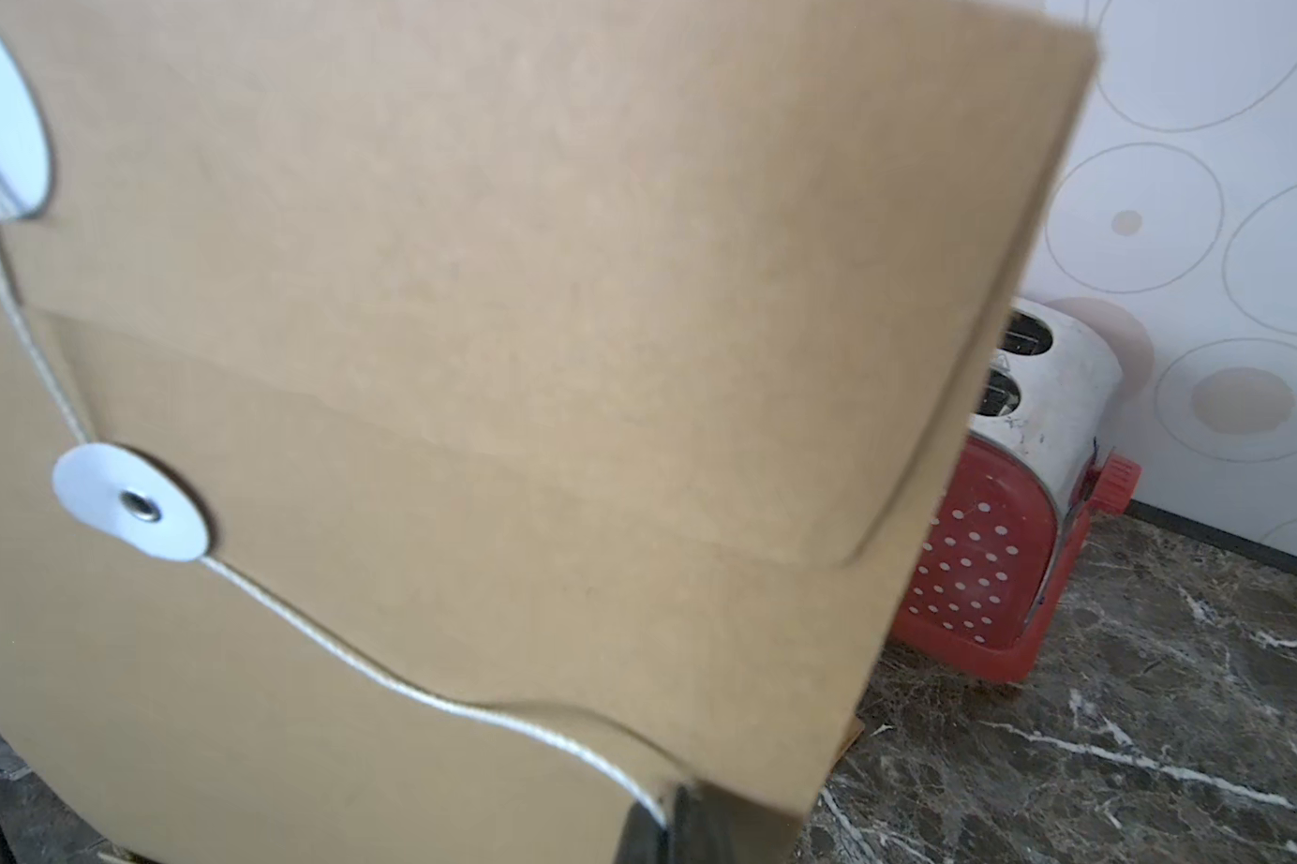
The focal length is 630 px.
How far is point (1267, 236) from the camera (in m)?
0.402
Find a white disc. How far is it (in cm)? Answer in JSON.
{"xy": [116, 491], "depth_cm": 10.9}
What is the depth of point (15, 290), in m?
0.090
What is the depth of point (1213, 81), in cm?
37.3
